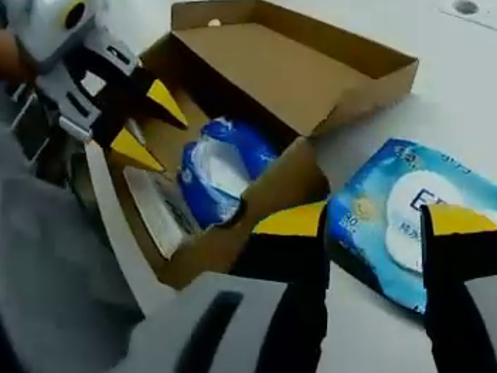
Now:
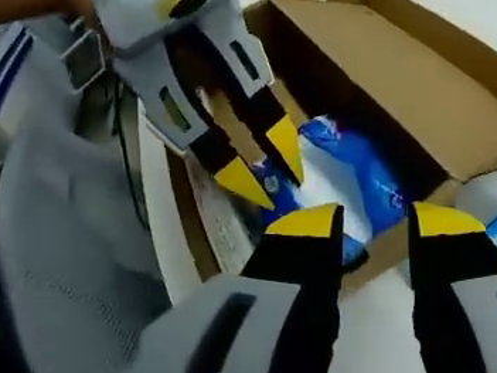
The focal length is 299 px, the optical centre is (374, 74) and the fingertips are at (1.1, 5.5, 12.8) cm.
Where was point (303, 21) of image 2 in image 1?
[198, 45]
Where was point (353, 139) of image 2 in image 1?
[244, 130]
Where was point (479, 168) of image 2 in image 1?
[320, 124]
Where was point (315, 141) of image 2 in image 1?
[214, 135]
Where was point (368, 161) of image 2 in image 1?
[254, 142]
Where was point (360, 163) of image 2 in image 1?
[247, 145]
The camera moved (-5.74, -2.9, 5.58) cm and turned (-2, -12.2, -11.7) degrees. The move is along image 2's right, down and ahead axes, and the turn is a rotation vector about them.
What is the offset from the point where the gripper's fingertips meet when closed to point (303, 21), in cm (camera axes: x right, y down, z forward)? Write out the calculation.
In image 1: (198, 45)
Lens distortion: too large to triangulate
Depth ~ 29.2 cm
Right of the camera ~ -7.1 cm
Down from the camera ~ -5.3 cm
Offset = (right, down, depth) - fingertips = (-7.1, -5.3, 29.2) - (1.1, 5.5, 12.8) = (-8.2, -10.8, 16.4) cm
Between the fingers? no
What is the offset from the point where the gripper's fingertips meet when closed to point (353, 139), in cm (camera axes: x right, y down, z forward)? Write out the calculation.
In image 1: (244, 130)
Lens distortion: too large to triangulate
Depth ~ 22.0 cm
Right of the camera = (x - centre x) * depth / focal length = (353 - 374) * 22.0 / 299 = -1.5 cm
Down from the camera = (y - centre y) * depth / focal length = (139 - 74) * 22.0 / 299 = 4.8 cm
Offset = (right, down, depth) - fingertips = (-1.5, 4.8, 22.0) - (1.1, 5.5, 12.8) = (-2.6, -0.7, 9.2) cm
Between the fingers? no
